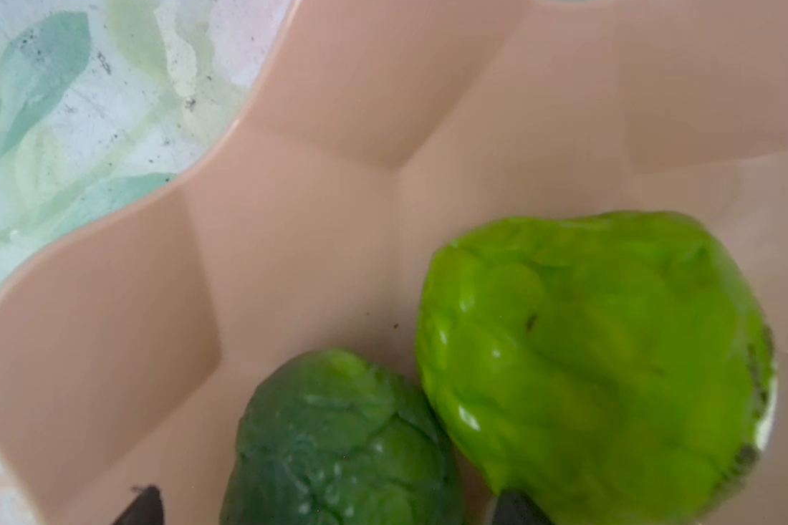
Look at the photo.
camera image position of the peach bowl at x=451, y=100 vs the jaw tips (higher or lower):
higher
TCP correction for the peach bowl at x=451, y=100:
3.2 cm right / 6.3 cm up
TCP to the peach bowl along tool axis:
6.1 cm
